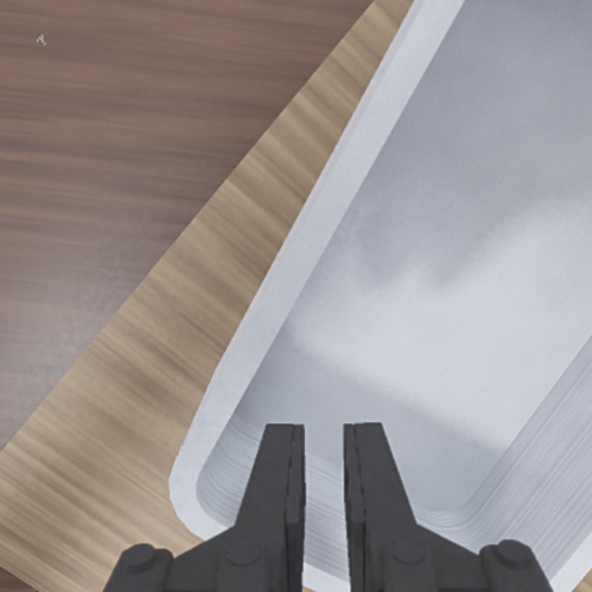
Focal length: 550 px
Prompt: My fingers vs the bin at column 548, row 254: how far apart, left to right (cm)? Round it.
Response: 7 right

Prompt: lateral offset of the spot at column 71, row 236 from the end effector's fingertips. Answer in cm. Round it.
Response: 8 left

Prompt: how much do we translate the arm in the plane at right angles to the fingers to target the spot at column 397, row 169
Answer in cm. Round it.
Response: 2 right; 6 up

Prompt: how far left or right do the fingers have to go to be in line with the spot at column 169, row 363
Answer in cm. Round it.
Response: 5 left

Prompt: Using the camera on the wrist, should the hand be nudged up or down to point right at the bin?
Response: up

Prompt: How far forward of the tool tip is the spot at column 169, row 363, along the tool axis (cm)? Round it. Digits only.
Response: 6

Prompt: Does the hand have to go higher or lower in its camera image to point at the spot at column 71, row 236?
Response: up

